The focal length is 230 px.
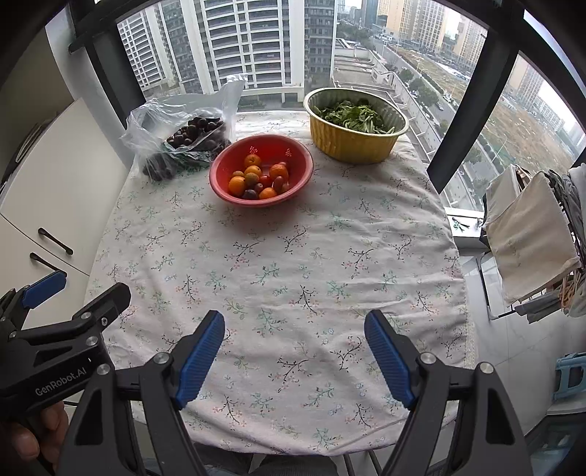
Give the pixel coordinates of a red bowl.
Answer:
(261, 170)

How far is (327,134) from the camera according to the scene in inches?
16.54

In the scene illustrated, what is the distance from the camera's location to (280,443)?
25.0cm

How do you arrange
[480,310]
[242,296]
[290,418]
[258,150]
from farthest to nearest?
[480,310], [258,150], [242,296], [290,418]

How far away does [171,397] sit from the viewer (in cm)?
6.0

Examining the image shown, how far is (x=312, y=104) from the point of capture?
0.458m

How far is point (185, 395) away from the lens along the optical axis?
6.6cm

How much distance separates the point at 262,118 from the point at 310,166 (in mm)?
302

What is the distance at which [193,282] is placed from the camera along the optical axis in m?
0.364

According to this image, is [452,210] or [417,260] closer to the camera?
[417,260]

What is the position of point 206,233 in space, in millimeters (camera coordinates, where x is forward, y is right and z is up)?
(403, -167, 39)

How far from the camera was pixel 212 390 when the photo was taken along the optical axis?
0.290 m

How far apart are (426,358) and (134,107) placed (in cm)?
86.1

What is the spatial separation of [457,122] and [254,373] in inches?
36.75

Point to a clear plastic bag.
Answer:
[179,135]

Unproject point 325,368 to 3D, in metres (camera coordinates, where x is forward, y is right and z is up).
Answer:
(0.302, 0.046, -0.170)

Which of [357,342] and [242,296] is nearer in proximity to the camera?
[357,342]

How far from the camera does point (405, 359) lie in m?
0.078

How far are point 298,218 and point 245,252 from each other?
0.115m
